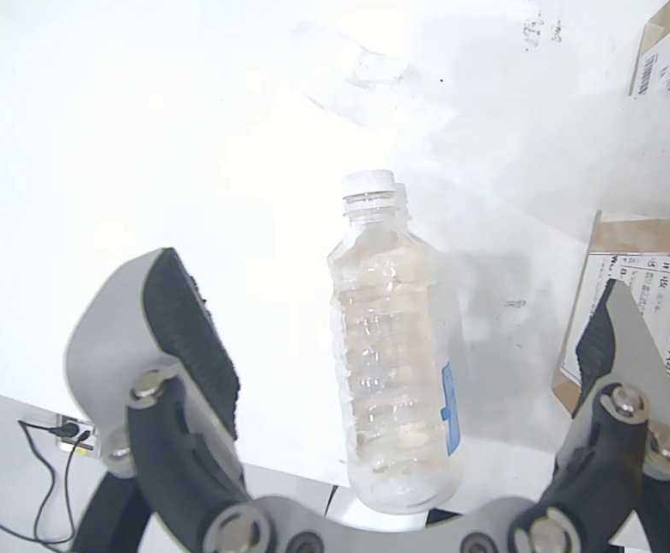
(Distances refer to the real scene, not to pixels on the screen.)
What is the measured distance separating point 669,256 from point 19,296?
398mm

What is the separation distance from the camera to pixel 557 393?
23.5 cm

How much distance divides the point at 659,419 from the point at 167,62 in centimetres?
31.2

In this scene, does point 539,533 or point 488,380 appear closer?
point 539,533

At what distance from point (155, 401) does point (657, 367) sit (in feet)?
0.376

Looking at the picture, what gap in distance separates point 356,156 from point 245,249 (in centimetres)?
9.4

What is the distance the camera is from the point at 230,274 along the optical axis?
0.282 metres

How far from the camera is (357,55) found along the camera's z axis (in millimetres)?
248

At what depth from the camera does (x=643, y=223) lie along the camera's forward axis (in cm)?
17.7

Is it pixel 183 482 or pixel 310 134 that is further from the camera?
pixel 310 134

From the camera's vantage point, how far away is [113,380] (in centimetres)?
9.5

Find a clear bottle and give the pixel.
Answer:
(393,355)

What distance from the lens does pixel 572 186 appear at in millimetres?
232

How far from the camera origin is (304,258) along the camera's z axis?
0.271 m

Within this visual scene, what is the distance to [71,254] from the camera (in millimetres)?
302

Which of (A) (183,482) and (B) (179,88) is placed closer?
(A) (183,482)

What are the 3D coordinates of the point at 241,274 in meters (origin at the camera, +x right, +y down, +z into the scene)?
(-0.060, -0.002, 0.281)

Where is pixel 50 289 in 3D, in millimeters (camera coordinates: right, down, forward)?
(-198, 9, 308)
